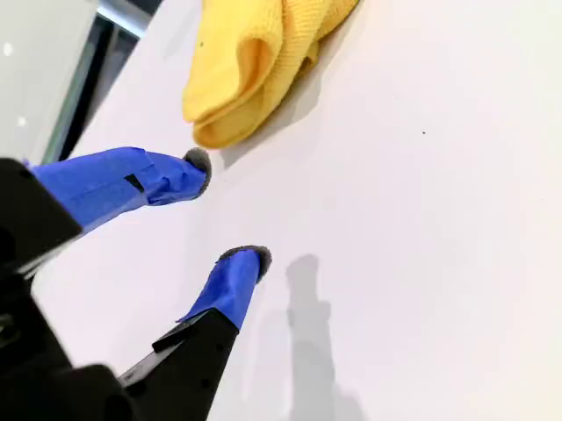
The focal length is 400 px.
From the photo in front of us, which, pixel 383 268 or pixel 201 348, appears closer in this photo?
pixel 201 348

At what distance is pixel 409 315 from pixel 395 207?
4.1cm

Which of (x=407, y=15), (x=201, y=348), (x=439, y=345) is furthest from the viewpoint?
(x=407, y=15)

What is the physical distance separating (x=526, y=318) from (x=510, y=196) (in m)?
0.037

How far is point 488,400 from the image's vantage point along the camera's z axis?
0.113m

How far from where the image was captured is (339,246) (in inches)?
6.64

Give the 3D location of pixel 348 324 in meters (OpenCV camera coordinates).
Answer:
(0.025, 0.045, 0.154)

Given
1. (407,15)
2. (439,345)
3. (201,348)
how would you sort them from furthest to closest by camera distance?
(407,15), (439,345), (201,348)

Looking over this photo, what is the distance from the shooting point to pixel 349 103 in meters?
0.191

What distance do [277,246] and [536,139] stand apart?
0.384ft

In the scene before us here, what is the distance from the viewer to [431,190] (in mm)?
146

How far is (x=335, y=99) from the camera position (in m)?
0.199

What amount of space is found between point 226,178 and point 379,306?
0.454ft

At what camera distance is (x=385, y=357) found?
13.9 cm

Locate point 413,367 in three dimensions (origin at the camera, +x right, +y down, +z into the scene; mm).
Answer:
(43, 52, 131)

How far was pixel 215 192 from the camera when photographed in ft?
0.838

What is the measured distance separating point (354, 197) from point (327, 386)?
0.076 meters

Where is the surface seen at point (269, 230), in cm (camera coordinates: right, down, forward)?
(-0.8, 1.1, 20.5)

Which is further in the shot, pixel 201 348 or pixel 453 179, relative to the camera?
pixel 453 179

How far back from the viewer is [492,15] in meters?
0.148

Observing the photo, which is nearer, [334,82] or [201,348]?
[201,348]

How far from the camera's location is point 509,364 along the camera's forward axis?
11.3cm

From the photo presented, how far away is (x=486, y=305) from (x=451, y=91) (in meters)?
0.080
